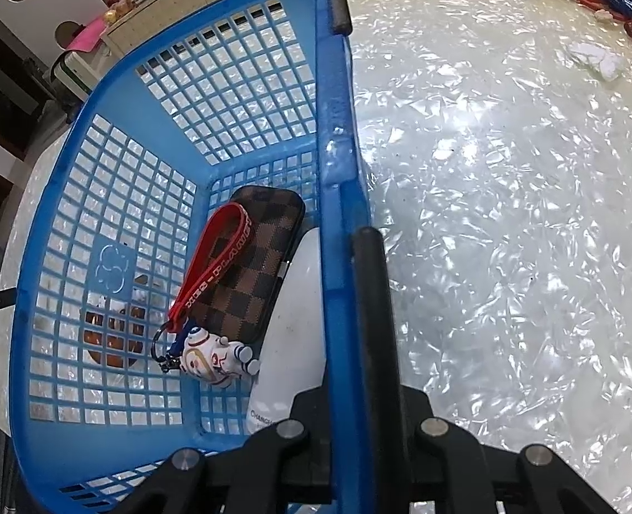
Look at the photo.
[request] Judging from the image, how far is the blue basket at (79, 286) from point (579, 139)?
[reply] 354 mm.
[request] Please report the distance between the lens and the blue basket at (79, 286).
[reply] 168 mm.
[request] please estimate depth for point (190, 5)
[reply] 1210 mm.
